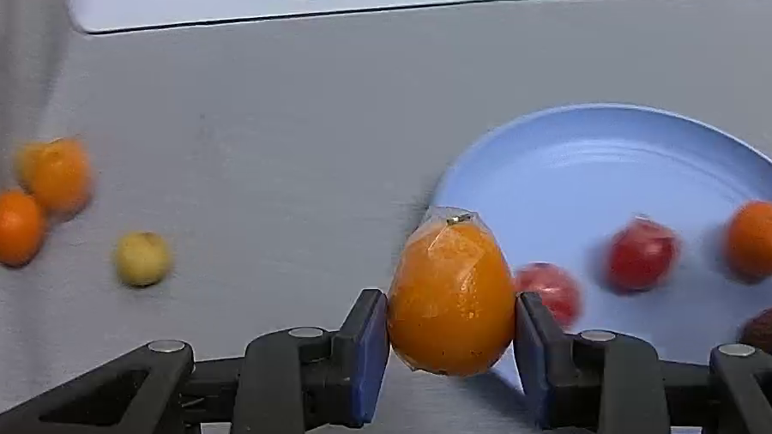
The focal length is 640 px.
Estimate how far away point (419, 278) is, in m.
0.14
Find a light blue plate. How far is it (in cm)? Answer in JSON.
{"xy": [557, 179], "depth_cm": 32.7}
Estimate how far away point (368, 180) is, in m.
0.33
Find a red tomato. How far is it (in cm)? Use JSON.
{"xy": [642, 253], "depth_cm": 26.7}
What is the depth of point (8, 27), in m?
0.31
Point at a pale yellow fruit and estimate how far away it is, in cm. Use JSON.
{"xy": [141, 257], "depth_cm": 26.0}
